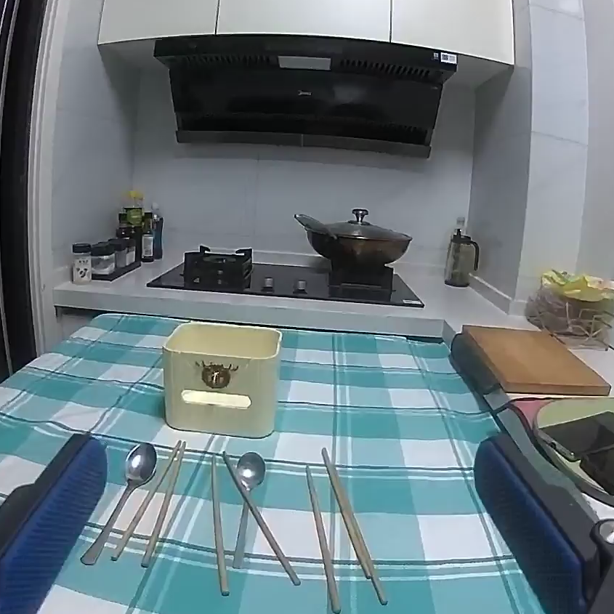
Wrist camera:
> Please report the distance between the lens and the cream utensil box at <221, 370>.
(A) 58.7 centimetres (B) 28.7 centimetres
A
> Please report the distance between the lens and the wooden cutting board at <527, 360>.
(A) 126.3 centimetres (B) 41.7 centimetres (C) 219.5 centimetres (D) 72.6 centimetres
D
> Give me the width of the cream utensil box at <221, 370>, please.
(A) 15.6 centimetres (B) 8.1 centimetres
A
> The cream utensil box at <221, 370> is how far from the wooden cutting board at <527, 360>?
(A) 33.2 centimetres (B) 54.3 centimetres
B
